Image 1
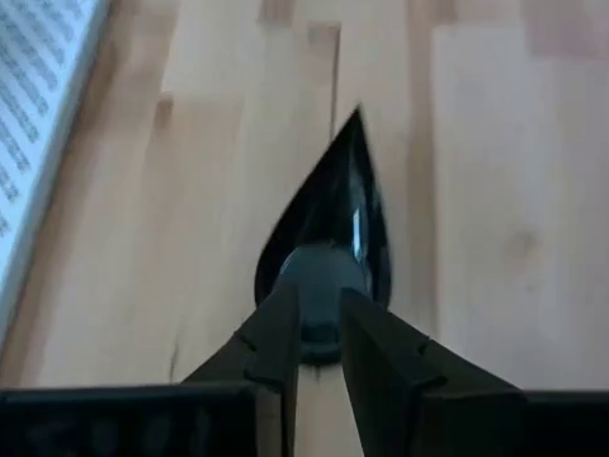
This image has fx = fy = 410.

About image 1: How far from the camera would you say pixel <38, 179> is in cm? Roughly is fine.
18

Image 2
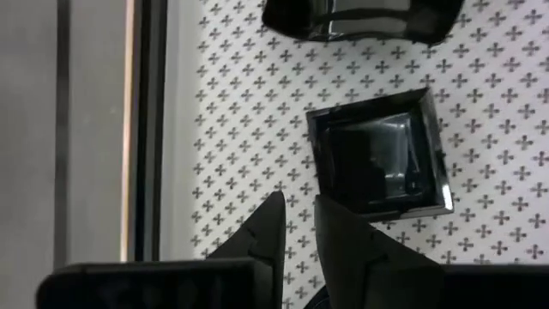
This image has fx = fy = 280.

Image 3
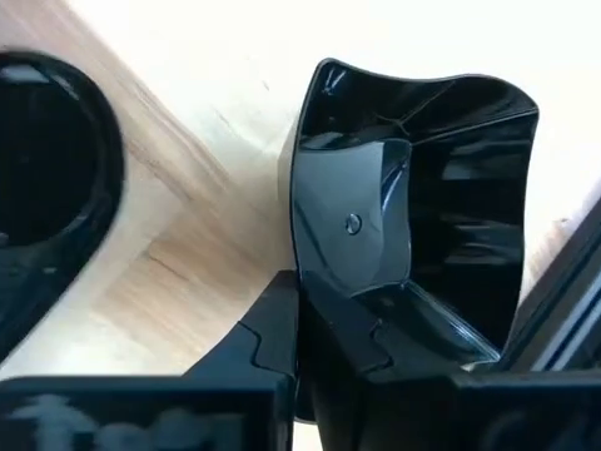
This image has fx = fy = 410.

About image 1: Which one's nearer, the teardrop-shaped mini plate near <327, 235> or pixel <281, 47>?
teardrop-shaped mini plate near <327, 235>

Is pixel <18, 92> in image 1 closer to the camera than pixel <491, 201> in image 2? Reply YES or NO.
NO

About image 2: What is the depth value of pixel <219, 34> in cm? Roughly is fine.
18

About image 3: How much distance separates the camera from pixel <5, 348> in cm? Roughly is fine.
9

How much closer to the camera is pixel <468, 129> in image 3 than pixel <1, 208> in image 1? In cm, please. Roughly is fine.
4

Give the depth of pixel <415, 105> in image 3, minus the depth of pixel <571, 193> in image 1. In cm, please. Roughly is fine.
-4

